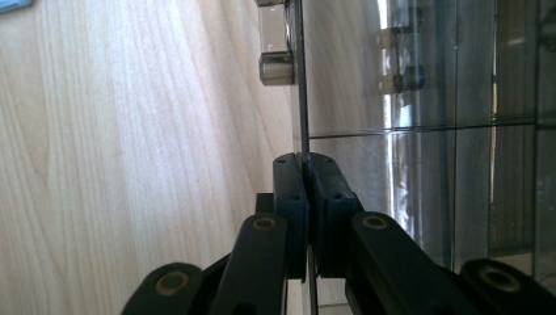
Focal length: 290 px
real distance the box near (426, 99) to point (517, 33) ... 2.4 inches
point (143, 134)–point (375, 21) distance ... 5.1 inches
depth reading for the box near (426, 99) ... 6.0 inches
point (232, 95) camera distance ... 5.7 inches
